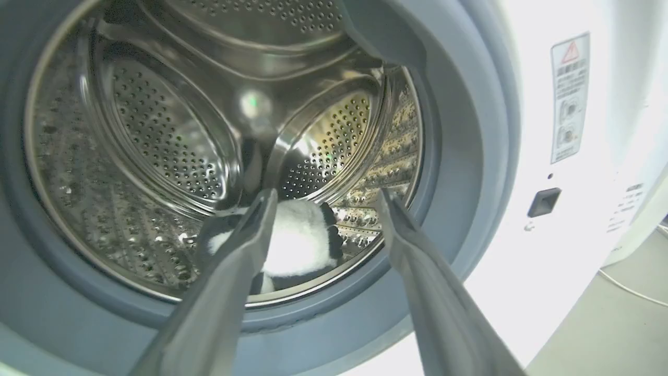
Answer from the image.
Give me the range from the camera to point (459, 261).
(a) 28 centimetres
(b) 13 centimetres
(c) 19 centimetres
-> (c)
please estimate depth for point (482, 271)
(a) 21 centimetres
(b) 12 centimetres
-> (a)
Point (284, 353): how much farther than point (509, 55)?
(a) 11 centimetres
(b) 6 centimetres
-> (a)
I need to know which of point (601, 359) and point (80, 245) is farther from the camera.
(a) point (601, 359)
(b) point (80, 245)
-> (a)
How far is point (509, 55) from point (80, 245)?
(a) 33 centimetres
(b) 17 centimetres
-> (a)
